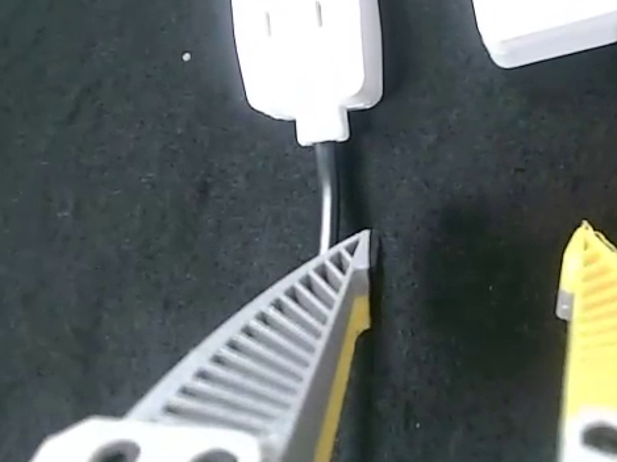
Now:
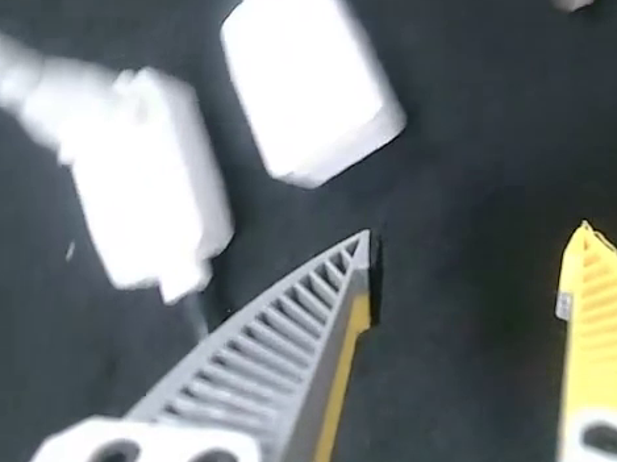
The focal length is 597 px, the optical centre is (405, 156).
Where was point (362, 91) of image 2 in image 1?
out of view
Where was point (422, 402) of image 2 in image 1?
[551, 338]
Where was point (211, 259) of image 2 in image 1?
[344, 115]
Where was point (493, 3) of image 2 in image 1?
out of view
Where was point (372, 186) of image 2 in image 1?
[560, 86]
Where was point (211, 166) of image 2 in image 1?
[377, 9]
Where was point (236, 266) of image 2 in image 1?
[371, 131]
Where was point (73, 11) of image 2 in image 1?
out of view
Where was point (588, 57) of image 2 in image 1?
out of view
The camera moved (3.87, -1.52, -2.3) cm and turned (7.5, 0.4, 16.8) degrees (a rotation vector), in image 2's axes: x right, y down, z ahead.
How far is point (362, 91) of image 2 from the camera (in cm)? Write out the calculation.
Same point in image 1: out of view, so can't triangulate
Depth ≈ 14.0 cm
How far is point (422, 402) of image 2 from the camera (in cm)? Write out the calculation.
Same point in image 1: (551, 338)
Lens distortion: small
With the camera's turn undone = (551, 338) rotated by (-7.5, -0.4, -16.8) degrees = (613, 373)
Disparity in x = 613 - 422 = 191 px
Pixels from centre = 613 - 405 = 208 px
Depth = (focal length × move right - pixels from centre × move ahead) / disparity = (597 × 3.87 - 208 × (-2.3)) / 191 = (2310.39 - (-478.4)) / 191 = 2788.79 / 191 = 14.6 cm
